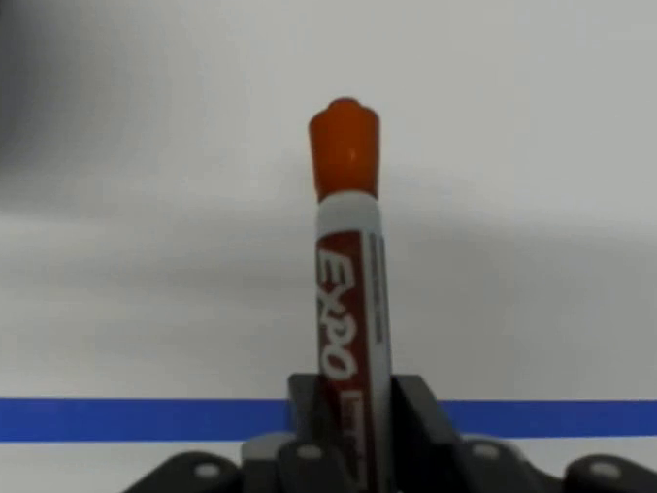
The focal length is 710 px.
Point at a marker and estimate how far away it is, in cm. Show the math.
Position in the image: (350, 273)
Edge pixels: (318, 325), (387, 321)
Apparent size = √((387 − 318)² + (325 − 321)²) = 69 px
True size ≈ 1.6 cm
Distance from the camera = focal length × true size ÷ apparent size = 710 × 1.6 ÷ 69 = 16.5 cm
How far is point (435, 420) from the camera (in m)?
0.144
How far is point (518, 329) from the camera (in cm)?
35.1
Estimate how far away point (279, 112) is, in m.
0.277
